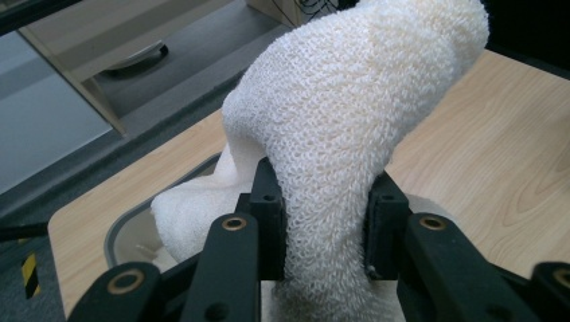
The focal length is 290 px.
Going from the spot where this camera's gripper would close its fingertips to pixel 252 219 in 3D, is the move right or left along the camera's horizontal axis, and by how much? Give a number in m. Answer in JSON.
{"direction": "left", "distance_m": 0.018}

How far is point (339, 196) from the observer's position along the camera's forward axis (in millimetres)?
81

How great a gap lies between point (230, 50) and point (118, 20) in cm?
69.7

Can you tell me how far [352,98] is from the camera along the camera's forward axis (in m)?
0.079

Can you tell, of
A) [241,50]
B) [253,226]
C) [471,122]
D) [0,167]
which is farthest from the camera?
[241,50]

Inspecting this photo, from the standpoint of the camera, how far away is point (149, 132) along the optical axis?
1.461m

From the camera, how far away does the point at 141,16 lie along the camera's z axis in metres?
1.161

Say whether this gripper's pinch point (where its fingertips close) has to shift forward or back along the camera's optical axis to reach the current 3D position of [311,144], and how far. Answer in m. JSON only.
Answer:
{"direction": "back", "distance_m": 0.031}

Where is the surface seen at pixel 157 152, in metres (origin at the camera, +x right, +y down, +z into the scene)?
(-0.231, -0.016, 0.529)

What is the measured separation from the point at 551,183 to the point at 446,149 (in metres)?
0.128

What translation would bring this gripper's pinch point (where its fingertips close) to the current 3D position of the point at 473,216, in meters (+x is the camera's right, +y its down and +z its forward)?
(0.230, 0.063, 0.254)

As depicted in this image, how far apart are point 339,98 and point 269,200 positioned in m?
0.034

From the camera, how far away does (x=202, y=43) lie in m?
1.832

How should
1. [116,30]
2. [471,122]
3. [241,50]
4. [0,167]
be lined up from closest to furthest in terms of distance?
1. [471,122]
2. [116,30]
3. [0,167]
4. [241,50]

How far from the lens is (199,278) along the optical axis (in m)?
0.056

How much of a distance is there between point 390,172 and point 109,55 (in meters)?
1.245

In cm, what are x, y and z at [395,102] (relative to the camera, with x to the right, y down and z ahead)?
(3.0, -1.6, 8.0)

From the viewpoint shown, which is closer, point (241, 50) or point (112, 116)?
point (112, 116)

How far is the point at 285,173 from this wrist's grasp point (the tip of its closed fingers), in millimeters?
30

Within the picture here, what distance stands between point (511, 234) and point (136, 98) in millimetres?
1741

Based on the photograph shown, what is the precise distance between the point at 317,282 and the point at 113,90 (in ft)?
6.460

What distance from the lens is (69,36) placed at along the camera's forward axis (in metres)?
1.073

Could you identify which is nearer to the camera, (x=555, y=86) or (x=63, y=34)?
(x=555, y=86)

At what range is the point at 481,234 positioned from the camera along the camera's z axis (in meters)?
0.355

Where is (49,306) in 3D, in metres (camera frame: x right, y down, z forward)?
(-0.849, 0.524, 1.042)

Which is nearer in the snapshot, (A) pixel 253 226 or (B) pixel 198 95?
(A) pixel 253 226

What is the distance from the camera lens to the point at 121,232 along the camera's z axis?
0.354 metres
